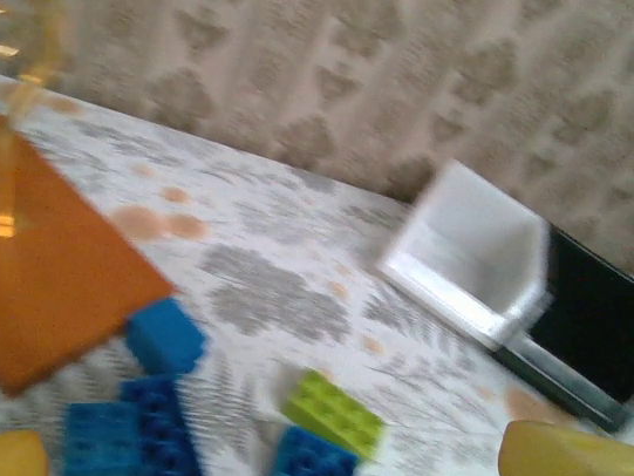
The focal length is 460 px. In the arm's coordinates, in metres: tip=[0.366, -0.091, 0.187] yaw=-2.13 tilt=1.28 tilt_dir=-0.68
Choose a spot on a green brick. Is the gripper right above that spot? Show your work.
Green brick: pixel (320, 407)
Going straight down, the gripper lands: below the image
Gap right in the image: about 0.096 m
Gap up in the image: about 0.113 m
Image right, in the arm's axes = (cos(yaw), sin(yaw)) = (cos(-2.13), sin(-2.13)) = (-0.531, -0.848)
Image up, in the arm's axes = (-sin(yaw), cos(yaw)) = (0.848, -0.531)
Move = gap right * image right + gap up * image up = 0.096 * (-0.531, -0.848) + 0.113 * (0.848, -0.531) = (0.045, -0.141) m
Goal = tip + move = (0.366, -0.091) + (0.045, -0.141) = (0.411, -0.232) m
Distance to move = sqrt(0.045^2 + (-0.141)^2) = 0.148 m
Lined up (within 0.02 m)? 0.148 >= 0.02, so no
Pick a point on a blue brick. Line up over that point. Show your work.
Blue brick: pixel (314, 471)
Going straight down, the gripper lands: below the image
Gap right in the image: about 0.088 m
Gap up in the image: about 0.069 m
Image right, in the arm's axes = (cos(yaw), sin(yaw)) = (cos(-2.13), sin(-2.13)) = (-0.531, -0.848)
Image up, in the arm's axes = (-sin(yaw), cos(yaw)) = (0.848, -0.531)
Move = gap right * image right + gap up * image up = 0.088 * (-0.531, -0.848) + 0.069 * (0.848, -0.531) = (0.012, -0.111) m
Goal = tip + move = (0.366, -0.091) + (0.012, -0.111) = (0.378, -0.202) m
Distance to move = sqrt(0.012^2 + (-0.111)^2) = 0.112 m
Lined up to begin with (within 0.02 m)? 0.112 >= 0.02, so no
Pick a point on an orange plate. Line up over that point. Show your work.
Orange plate: pixel (33, 298)
Going straight down, the gripper lands: below the image
Gap right in the image: about -0.089 m
Gap up in the image: about 0.142 m
Image right, in the arm's axes = (cos(yaw), sin(yaw)) = (cos(-2.13), sin(-2.13)) = (-0.531, -0.848)
Image up, in the arm's axes = (-sin(yaw), cos(yaw)) = (0.848, -0.531)
Move = gap right * image right + gap up * image up = -0.089 * (-0.531, -0.848) + 0.142 * (0.848, -0.531) = (0.168, 0.000) m
Goal = tip + move = (0.366, -0.091) + (0.168, 0.000) = (0.534, -0.091) m
Distance to move = sqrt(0.168^2 + 0.000^2) = 0.168 m
Lined up to begin with (within 0.02 m)? 0.168 >= 0.02, so no
